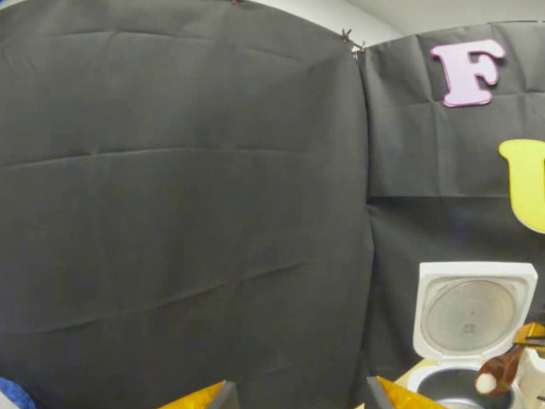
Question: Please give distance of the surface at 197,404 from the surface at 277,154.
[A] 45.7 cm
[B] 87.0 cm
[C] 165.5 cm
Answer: [B] 87.0 cm

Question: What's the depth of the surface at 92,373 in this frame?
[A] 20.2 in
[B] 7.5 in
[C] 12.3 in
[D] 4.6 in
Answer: [A] 20.2 in

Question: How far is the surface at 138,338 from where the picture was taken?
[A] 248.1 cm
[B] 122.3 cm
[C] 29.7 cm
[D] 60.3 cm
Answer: [D] 60.3 cm

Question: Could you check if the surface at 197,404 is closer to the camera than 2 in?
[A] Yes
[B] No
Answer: [B] No

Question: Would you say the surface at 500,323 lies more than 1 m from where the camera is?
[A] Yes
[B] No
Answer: [B] No

